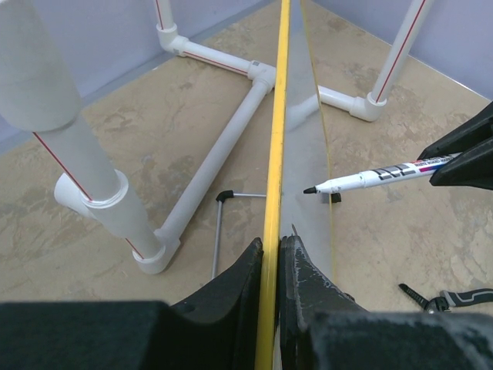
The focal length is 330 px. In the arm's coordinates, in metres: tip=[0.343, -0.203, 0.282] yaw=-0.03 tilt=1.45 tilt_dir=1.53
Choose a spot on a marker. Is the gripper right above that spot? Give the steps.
Marker: pixel (373, 177)
Where the gripper would land: (277, 242)
Offset right in the picture ≈ 0.054 m
Offset up in the picture ≈ 0.049 m
Picture right, in the arm's axes = (cos(yaw), sin(yaw)) = (cos(-0.03), sin(-0.03)) = (1.000, -0.030)
Picture up, in the arm's axes = (-sin(yaw), cos(yaw)) = (0.030, 1.000)
Move = offset right × picture right + offset up × picture up = 0.054 × (1.000, -0.030) + 0.049 × (0.030, 1.000) = (0.055, 0.047) m
New position = tip + move = (0.343, -0.203) + (0.055, 0.047) = (0.398, -0.156) m
Length of the move = √(0.055² + 0.047²) = 0.072 m
Lined up (within 0.02 m)? 0.072 ≥ 0.02, so no
